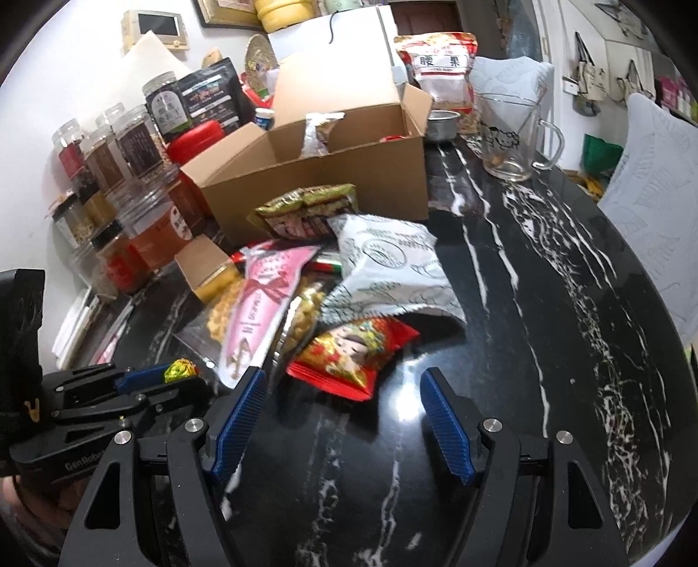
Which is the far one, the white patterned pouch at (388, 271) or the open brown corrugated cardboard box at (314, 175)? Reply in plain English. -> Ranking the white patterned pouch at (388, 271) and the open brown corrugated cardboard box at (314, 175) by depth, the farther comes out as the open brown corrugated cardboard box.
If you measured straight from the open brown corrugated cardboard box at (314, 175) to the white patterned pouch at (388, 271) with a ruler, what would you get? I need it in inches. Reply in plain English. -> The 3D distance between the open brown corrugated cardboard box at (314, 175) and the white patterned pouch at (388, 271) comes to 5.1 in.
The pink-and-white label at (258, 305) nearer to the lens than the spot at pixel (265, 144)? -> yep
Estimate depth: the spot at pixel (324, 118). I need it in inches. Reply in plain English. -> The spot at pixel (324, 118) lies at roughly 14.0 in from the camera.
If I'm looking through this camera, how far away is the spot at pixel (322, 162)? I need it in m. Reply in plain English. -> The estimated depth of the spot at pixel (322, 162) from the camera is 0.212 m.
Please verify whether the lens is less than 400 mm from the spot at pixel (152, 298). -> yep
